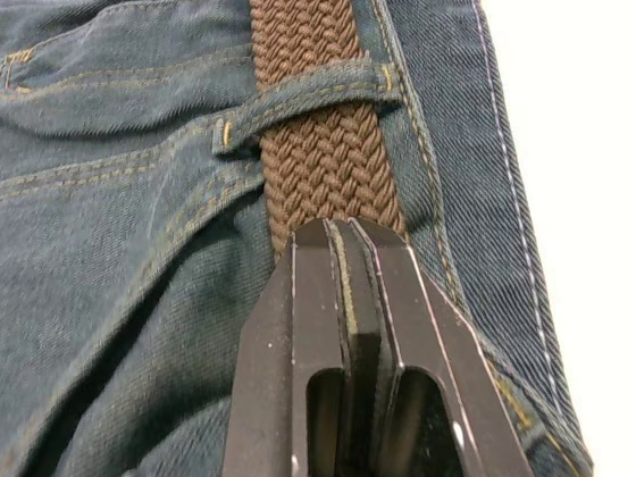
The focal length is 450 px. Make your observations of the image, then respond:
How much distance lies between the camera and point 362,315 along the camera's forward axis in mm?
63

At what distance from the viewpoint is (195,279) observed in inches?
3.58

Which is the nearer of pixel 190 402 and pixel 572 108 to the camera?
pixel 190 402

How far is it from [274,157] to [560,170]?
0.070 m

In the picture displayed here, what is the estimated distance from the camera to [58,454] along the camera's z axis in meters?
0.081

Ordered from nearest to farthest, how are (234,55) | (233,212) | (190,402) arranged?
(190,402), (233,212), (234,55)

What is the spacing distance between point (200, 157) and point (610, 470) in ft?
0.354

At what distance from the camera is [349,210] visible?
96 mm

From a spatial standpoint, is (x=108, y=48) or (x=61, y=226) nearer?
(x=61, y=226)

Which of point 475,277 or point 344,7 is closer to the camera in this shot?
point 475,277

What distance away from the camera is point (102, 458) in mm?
74

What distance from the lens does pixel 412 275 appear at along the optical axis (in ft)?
0.221

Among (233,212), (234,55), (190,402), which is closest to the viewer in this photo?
(190,402)

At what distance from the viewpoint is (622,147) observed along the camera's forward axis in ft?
0.367

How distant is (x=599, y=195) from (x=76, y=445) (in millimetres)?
122

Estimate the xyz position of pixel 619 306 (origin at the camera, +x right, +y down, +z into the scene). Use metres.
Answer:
(0.063, 0.014, 0.095)

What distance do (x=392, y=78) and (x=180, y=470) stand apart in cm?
9.3

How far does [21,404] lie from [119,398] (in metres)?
0.030

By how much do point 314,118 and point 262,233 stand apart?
0.030 meters

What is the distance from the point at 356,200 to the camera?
0.096 m

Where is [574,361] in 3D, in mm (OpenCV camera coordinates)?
(51, 25, 90)

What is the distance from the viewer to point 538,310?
0.095 m

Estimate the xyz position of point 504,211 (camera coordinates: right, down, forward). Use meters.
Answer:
(0.044, -0.006, 0.106)
